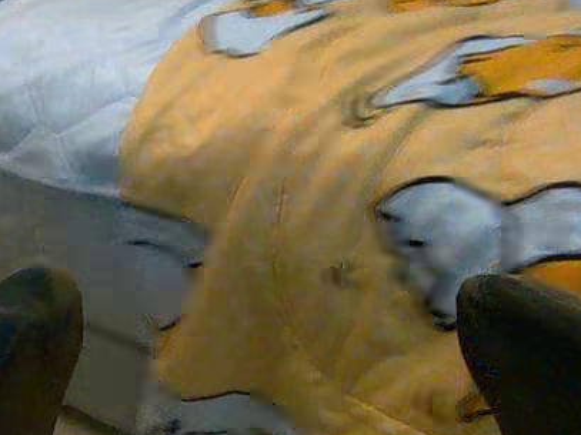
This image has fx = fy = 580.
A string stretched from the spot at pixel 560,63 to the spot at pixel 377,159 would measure 7.1 in.
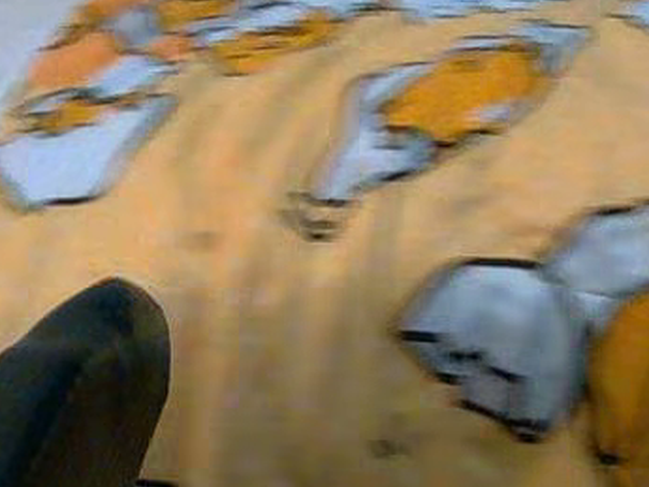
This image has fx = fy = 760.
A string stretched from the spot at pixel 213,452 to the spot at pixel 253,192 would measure 5.8 in.
